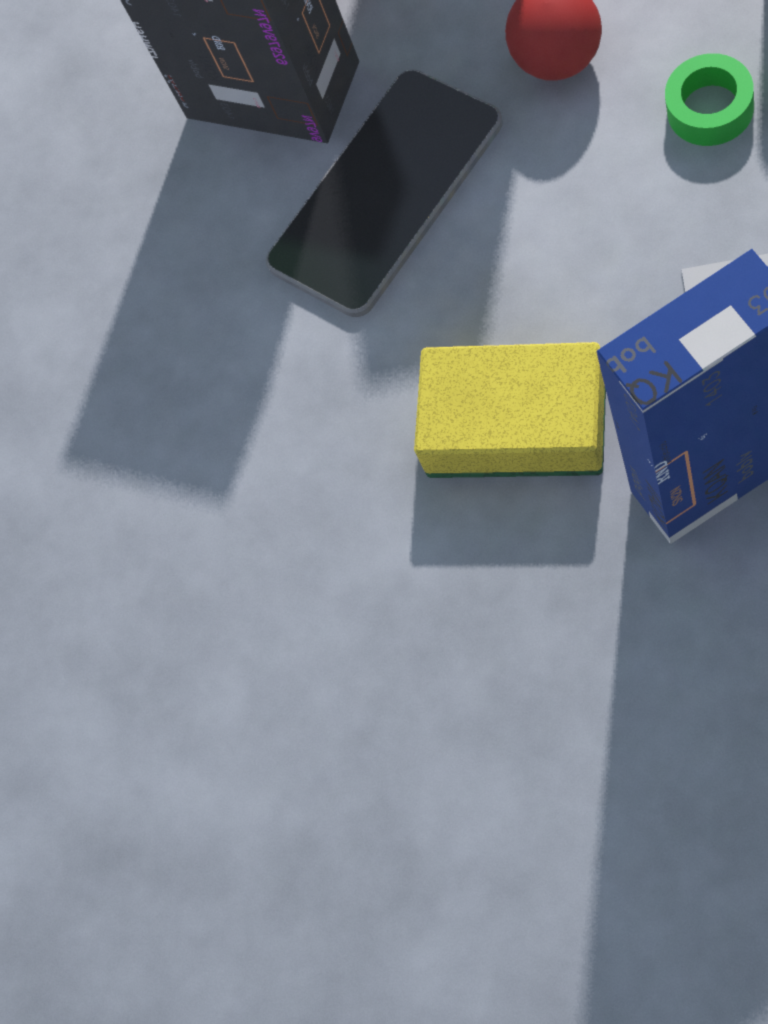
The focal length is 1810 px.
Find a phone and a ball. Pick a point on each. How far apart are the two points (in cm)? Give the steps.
Phone: pixel (384, 192), depth ≈ 107.4 cm
Ball: pixel (553, 36), depth ≈ 103.8 cm
Difference across the image ≈ 12.8 cm
Depth difference = 107.4 - 103.8 = 3.6 cm
Total distance = √(difference across the image² + depth difference²) = √(12.8² + 3.6²) = 13.3 cm
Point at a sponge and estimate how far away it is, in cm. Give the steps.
Location: (511, 411)
Opposite edges: (508, 345), (510, 476)
Span in pixels = √((510 - 508)² + (476 - 345)²) = 131 px
Physical span ≈ 7.1 cm
Depth = focal length × physical span / span in pixels = 1810 × 7.1 / 131 = 98.1 cm
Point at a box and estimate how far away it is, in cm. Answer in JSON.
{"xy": [694, 397], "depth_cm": 82.6}
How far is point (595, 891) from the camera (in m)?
0.906
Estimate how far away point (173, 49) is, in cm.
105.8
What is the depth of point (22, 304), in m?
1.111
